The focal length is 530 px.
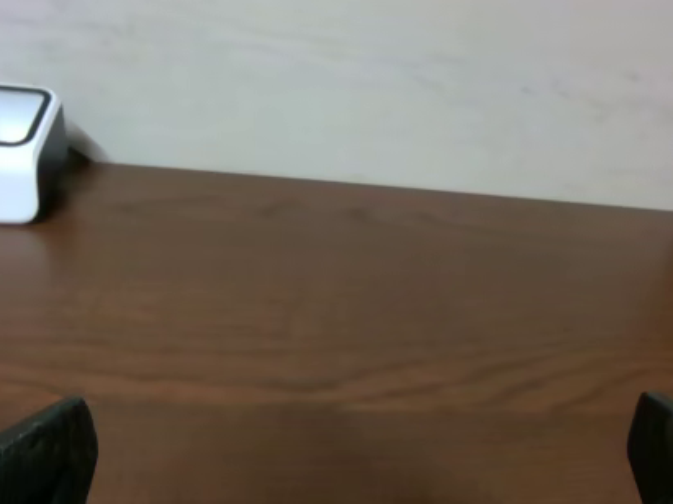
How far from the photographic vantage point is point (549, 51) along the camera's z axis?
0.546m

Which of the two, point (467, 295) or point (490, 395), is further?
point (467, 295)

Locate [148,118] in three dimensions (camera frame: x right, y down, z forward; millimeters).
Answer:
(-199, -141, 567)

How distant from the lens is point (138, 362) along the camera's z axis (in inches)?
13.23

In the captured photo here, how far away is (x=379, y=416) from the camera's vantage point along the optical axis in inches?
12.50

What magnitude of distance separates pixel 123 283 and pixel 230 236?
10.7 centimetres

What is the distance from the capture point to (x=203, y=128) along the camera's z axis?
576 mm

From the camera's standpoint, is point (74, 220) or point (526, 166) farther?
point (526, 166)

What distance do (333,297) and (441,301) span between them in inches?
3.47

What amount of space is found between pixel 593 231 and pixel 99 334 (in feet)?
1.628

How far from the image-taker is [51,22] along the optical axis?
518mm

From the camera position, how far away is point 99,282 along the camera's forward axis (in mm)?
402

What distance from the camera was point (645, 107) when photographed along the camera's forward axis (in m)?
0.578

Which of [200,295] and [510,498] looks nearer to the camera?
[510,498]

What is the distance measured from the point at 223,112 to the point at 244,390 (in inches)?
13.46

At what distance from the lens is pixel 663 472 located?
3.31 inches

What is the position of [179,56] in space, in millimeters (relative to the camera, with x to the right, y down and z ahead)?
(-158, -197, 538)

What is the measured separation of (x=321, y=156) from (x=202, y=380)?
33.3 centimetres

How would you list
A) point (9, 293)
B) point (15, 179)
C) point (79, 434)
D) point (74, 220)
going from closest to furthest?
1. point (79, 434)
2. point (9, 293)
3. point (15, 179)
4. point (74, 220)

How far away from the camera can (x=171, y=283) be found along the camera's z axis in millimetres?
409

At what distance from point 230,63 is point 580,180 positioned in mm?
420

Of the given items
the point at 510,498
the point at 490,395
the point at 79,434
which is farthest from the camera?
the point at 490,395

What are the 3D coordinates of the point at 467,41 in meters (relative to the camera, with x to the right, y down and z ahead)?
(0.135, -0.216, 0.539)
